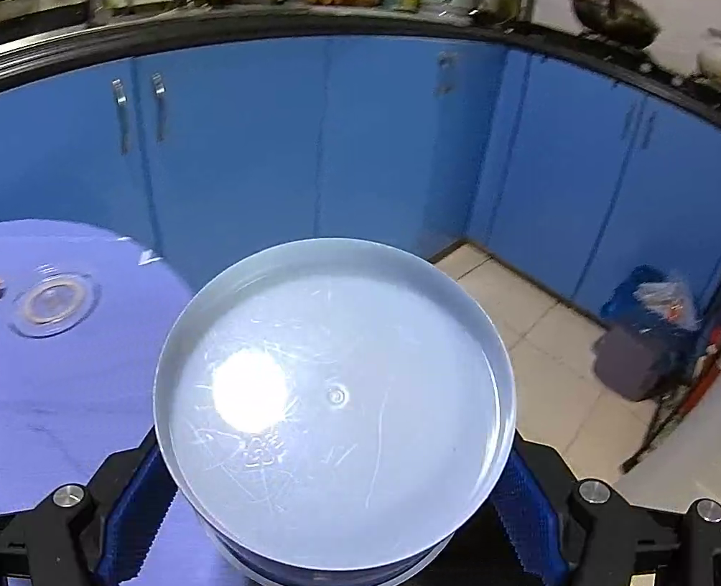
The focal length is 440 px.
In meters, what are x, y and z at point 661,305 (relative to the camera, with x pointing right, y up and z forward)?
(0.763, -0.034, 0.924)

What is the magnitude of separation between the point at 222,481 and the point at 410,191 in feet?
3.702

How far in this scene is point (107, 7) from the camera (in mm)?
669

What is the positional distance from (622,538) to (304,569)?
5.7cm

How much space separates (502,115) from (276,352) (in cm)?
137.7

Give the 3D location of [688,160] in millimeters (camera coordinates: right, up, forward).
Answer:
(868, 340, 882)

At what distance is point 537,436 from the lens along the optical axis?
96.2 cm

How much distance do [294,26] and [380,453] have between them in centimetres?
76.5

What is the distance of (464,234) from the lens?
1547mm

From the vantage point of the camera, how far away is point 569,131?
111.5cm

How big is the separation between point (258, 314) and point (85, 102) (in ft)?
1.927

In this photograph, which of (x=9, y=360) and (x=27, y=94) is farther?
(x=27, y=94)

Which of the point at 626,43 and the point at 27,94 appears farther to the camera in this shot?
the point at 626,43

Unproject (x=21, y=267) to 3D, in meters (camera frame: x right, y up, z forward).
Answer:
(-0.330, 0.024, 0.338)

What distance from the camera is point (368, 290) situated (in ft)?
0.322

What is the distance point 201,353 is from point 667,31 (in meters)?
1.806

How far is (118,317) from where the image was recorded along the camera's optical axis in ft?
1.012

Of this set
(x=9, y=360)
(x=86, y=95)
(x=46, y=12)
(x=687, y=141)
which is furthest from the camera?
(x=687, y=141)

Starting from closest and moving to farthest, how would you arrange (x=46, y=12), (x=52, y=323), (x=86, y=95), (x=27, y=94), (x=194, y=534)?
(x=194, y=534) < (x=52, y=323) < (x=27, y=94) < (x=86, y=95) < (x=46, y=12)

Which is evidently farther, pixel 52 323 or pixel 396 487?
pixel 52 323

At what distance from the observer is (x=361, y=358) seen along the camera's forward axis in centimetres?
8.9

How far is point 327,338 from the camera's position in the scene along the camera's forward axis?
0.091 m

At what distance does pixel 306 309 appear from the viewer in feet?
0.310
